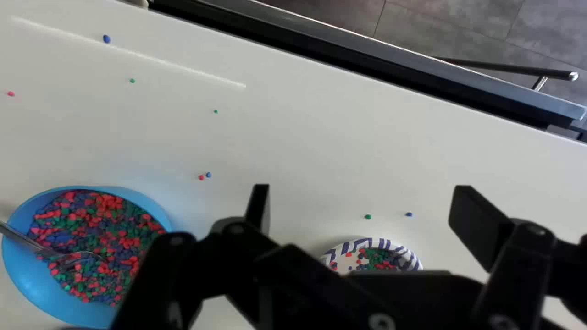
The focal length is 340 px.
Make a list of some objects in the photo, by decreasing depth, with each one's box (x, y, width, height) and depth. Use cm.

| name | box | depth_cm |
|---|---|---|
| patterned paper bowl | [319, 238, 104, 37] | 43.7 |
| blue bowl | [2, 186, 170, 143] | 41.5 |
| metal spoon | [0, 221, 107, 44] | 38.6 |

